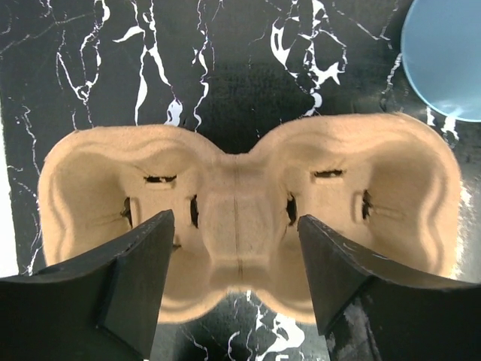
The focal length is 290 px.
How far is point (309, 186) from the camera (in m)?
0.185
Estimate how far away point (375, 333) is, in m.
0.069
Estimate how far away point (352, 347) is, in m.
0.082
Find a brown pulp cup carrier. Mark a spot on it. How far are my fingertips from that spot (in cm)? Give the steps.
Where the fingertips would meet: at (237, 221), depth ≈ 14.9 cm
Brown pulp cup carrier: at (376, 176), depth ≈ 16.7 cm
Ahead = object depth - fingertip depth = 16.7 - 14.9 = 1.8 cm
Right of the fingertips ≈ 8.0 cm
Down from the fingertips ≈ -2.3 cm
Total distance = √(ahead² + right² + down²) = √(1.8² + 8.0² + (-2.3)²) = 8.5 cm
